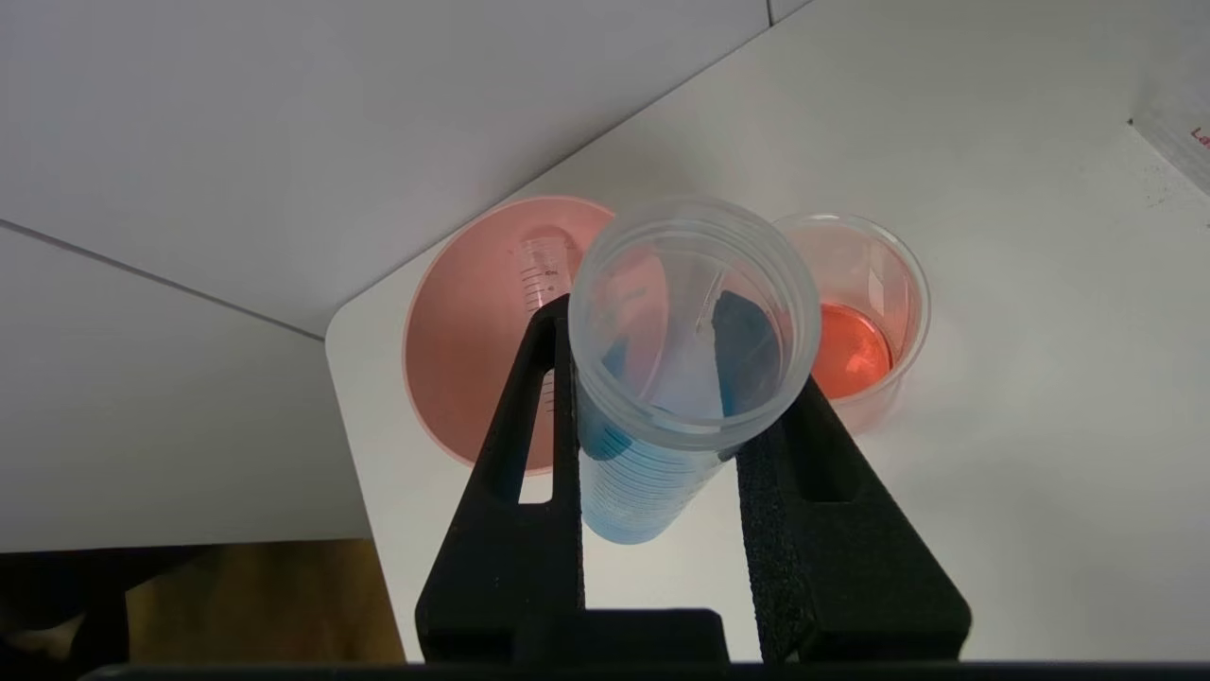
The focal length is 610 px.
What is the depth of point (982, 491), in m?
0.292
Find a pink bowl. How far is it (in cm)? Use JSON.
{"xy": [468, 318], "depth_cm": 37.0}
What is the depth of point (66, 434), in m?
0.453
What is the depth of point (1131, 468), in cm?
27.4
